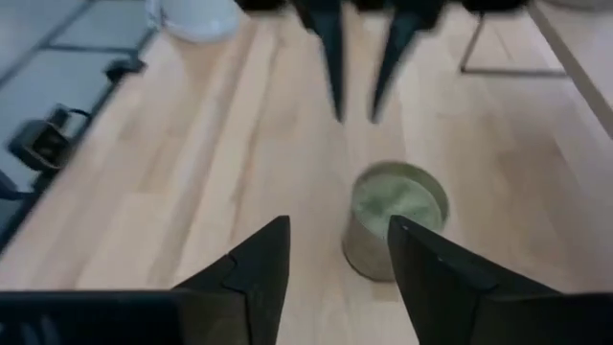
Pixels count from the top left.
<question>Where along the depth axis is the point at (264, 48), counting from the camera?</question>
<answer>around 0.527 metres</answer>
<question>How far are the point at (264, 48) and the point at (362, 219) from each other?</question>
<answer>around 0.395 metres</answer>
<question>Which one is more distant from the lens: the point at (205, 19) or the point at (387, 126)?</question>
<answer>the point at (205, 19)</answer>
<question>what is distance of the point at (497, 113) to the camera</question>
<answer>around 0.419 metres</answer>
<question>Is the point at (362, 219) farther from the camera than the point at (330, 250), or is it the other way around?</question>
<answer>the point at (330, 250)</answer>
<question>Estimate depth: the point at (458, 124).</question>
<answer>around 0.409 metres</answer>
